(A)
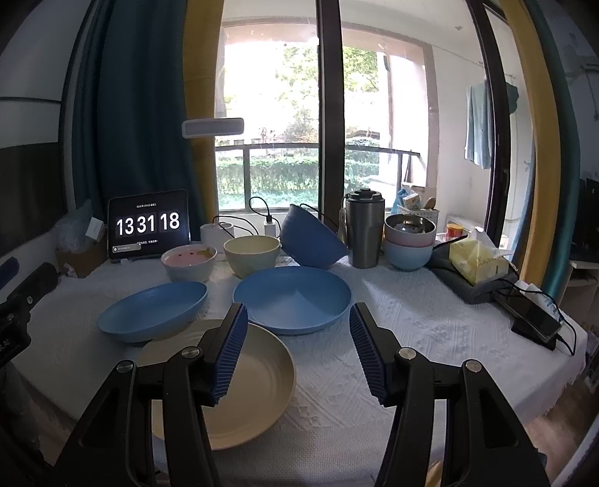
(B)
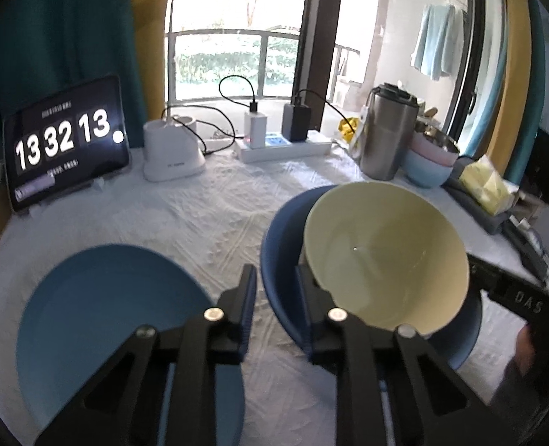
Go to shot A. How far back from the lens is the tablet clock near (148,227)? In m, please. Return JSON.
{"answer_m": 0.539}
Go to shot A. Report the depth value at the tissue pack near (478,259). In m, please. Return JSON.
{"answer_m": 0.357}
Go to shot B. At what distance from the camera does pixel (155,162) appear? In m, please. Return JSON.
{"answer_m": 0.321}
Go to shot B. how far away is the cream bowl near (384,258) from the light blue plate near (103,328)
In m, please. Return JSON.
{"answer_m": 0.246}
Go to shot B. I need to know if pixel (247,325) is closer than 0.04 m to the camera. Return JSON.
{"answer": false}
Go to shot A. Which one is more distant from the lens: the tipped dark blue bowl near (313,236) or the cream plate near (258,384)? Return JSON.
{"answer": "tipped dark blue bowl"}
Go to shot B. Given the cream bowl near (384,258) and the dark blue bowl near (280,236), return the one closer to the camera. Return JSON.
{"answer": "dark blue bowl"}
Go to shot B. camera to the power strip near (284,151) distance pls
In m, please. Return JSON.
{"answer_m": 0.388}
